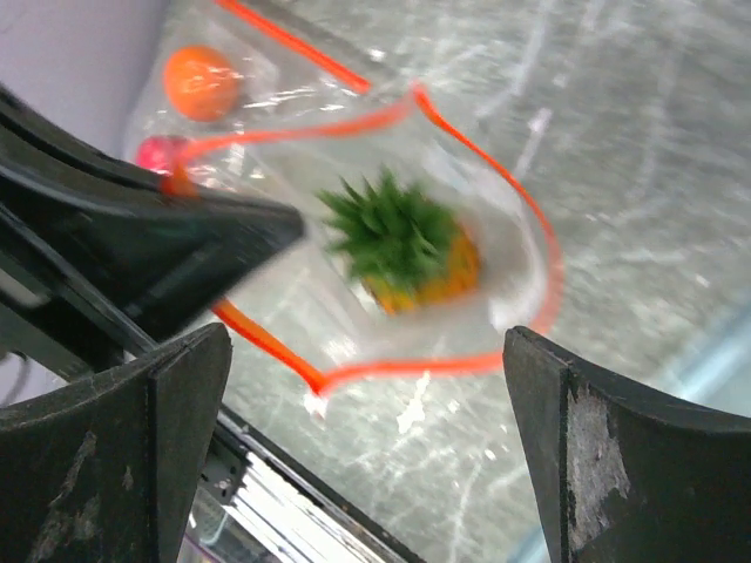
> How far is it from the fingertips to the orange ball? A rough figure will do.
44cm
